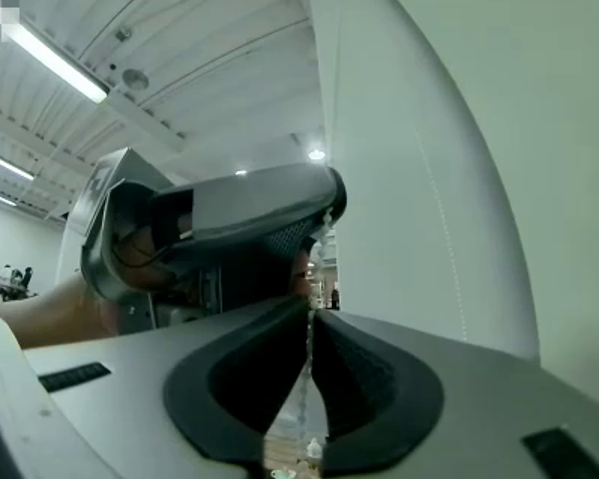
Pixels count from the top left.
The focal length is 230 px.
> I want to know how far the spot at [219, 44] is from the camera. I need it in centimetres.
108.2 centimetres
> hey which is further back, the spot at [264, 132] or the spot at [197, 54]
the spot at [264, 132]
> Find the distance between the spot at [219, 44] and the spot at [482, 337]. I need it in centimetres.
176.7 centimetres
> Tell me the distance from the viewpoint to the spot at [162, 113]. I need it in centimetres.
169.5 centimetres
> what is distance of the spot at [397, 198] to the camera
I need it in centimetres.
26.9 centimetres
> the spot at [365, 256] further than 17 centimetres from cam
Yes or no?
yes
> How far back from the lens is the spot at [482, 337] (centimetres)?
20.4 centimetres
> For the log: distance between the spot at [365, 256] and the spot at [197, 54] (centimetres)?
171.2 centimetres
